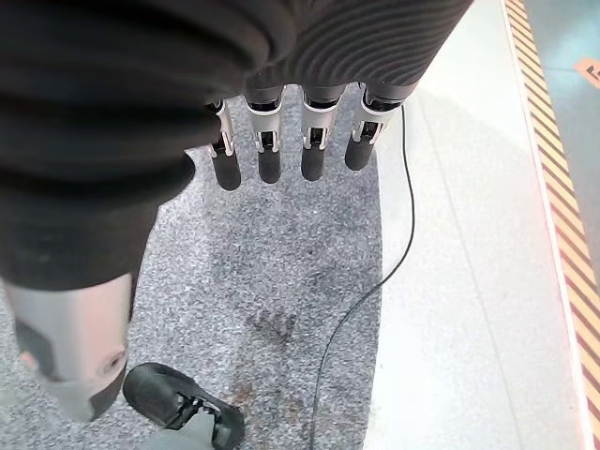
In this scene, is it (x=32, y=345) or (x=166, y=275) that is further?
(x=166, y=275)

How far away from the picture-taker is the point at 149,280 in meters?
0.53

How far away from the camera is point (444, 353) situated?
0.57 m

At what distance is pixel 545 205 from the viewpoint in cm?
74.8

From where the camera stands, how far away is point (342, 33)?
0.08 metres

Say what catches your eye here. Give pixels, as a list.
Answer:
- grey carpet (280, 280)

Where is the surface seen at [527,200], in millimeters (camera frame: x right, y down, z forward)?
(603, -105, 746)

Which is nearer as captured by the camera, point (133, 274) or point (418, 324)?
point (133, 274)

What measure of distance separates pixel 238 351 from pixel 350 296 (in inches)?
9.14

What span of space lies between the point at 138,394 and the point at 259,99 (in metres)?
0.48

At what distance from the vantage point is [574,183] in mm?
794

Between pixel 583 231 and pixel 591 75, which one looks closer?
pixel 583 231

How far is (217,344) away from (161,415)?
0.13 m

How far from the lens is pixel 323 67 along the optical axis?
0.10 m

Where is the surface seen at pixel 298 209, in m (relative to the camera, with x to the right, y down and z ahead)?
(0.026, -0.068, 0.631)

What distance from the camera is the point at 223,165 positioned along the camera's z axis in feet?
0.57

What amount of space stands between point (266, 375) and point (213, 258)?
22.9cm

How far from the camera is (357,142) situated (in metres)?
0.17
